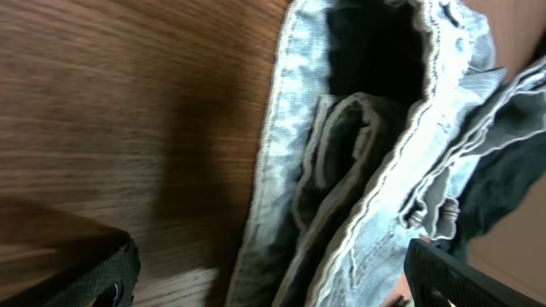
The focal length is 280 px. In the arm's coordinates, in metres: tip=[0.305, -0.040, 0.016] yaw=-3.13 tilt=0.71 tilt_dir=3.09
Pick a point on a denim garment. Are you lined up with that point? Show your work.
Denim garment: pixel (381, 112)
Going straight down, the gripper lands at: (219, 202)
Offset right in the image ≈ 0.052 m
Offset up in the image ≈ 0.038 m
Image right, in the arm's axes = (cos(yaw), sin(yaw)) = (cos(-3.13), sin(-3.13)) = (-1.000, -0.012)
Image up, in the arm's axes = (-sin(yaw), cos(yaw)) = (0.012, -1.000)
Move = offset right × image right + offset up × image up = 0.052 × (-1.000, -0.012) + 0.038 × (0.012, -1.000) = (-0.052, -0.039) m
Target = tip + move = (0.305, -0.040) + (-0.052, -0.039) = (0.253, -0.079) m
Distance to move = √((-0.052)² + (-0.039)²) = 0.065 m
Lined up (within 0.02 m)? 0.065 ≥ 0.02, so no
